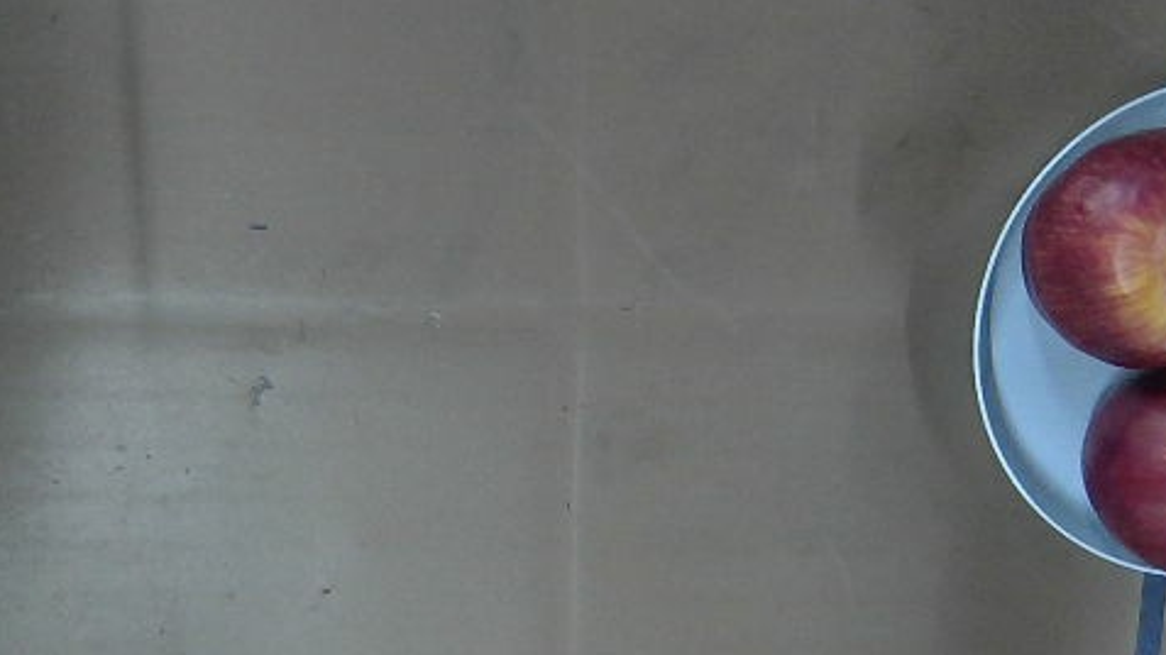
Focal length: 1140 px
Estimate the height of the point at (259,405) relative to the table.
0.0 centimeters
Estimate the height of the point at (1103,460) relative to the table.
3.5 centimeters
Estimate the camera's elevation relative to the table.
42.8 centimeters
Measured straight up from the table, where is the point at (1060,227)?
5.1 centimeters
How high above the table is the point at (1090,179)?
5.5 centimeters
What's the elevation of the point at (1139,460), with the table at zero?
5.1 centimeters
